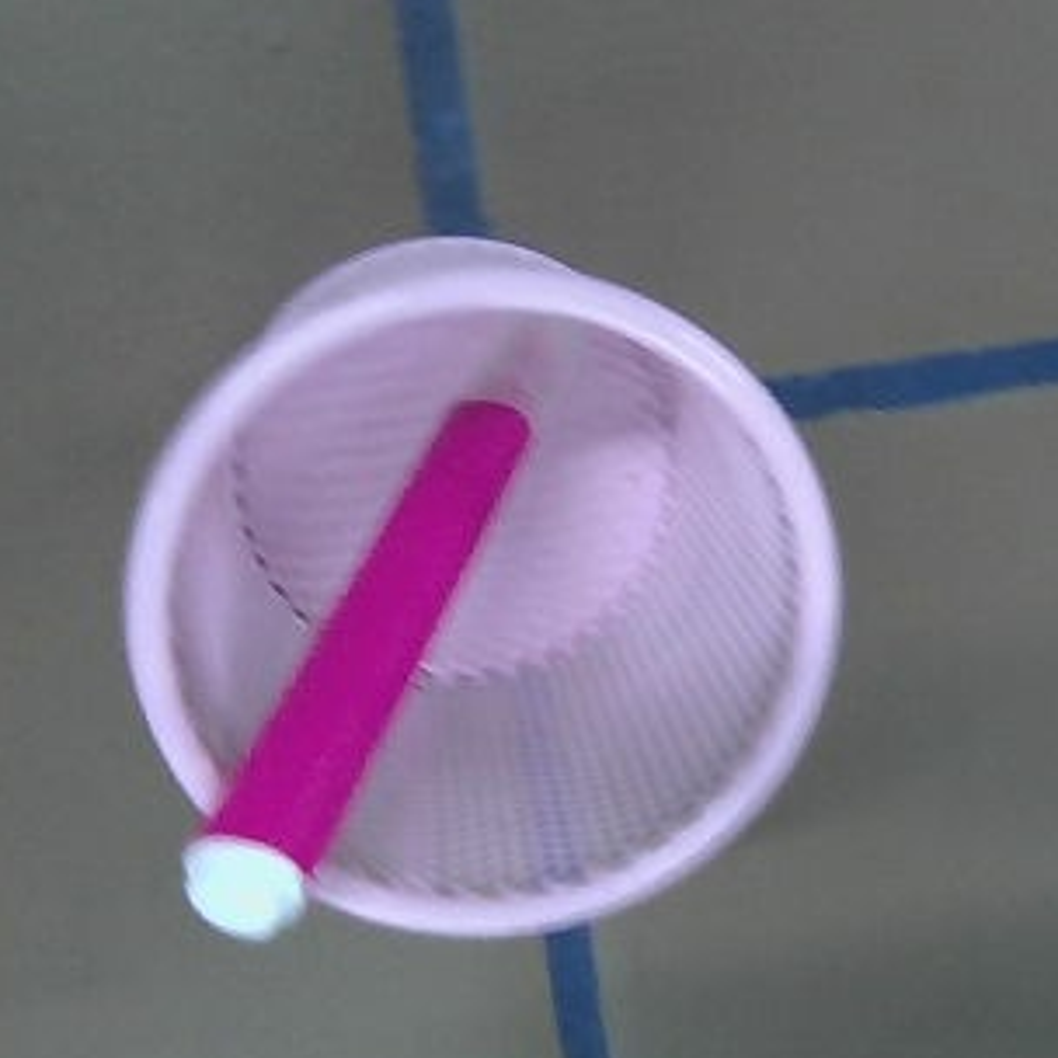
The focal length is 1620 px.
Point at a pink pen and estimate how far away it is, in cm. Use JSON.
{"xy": [287, 805], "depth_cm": 20.6}
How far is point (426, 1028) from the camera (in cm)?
33.6
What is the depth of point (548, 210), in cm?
28.6
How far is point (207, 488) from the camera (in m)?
0.205
